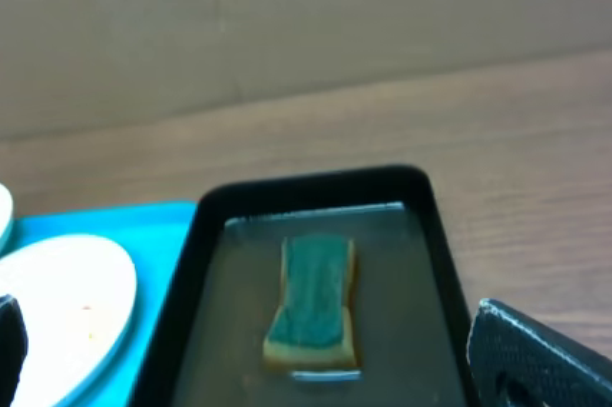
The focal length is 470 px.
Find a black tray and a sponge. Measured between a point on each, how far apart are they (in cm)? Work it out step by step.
Black tray: at (202, 371), depth ≈ 29.8 cm
Sponge: at (308, 343), depth ≈ 26.9 cm
Difference across the image ≈ 7.1 cm
Depth difference = 29.8 - 26.9 = 2.9 cm
Total distance = √(difference across the image² + depth difference²) = √(7.1² + 2.9²) = 7.7 cm
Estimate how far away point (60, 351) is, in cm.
34.0
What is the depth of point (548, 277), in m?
0.300
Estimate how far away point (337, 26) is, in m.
0.578
